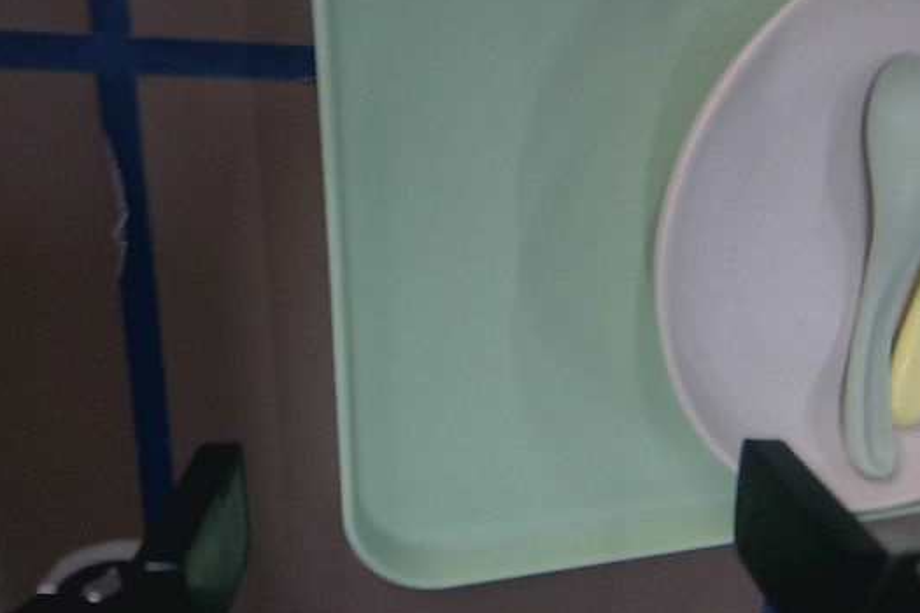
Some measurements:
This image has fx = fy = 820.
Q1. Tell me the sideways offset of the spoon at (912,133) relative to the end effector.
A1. It's 148 millimeters right.

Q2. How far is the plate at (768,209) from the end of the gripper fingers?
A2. About 164 millimeters.

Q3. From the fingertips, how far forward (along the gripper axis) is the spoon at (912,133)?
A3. Estimated 133 millimeters.

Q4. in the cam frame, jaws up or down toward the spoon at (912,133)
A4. Nudge it up.

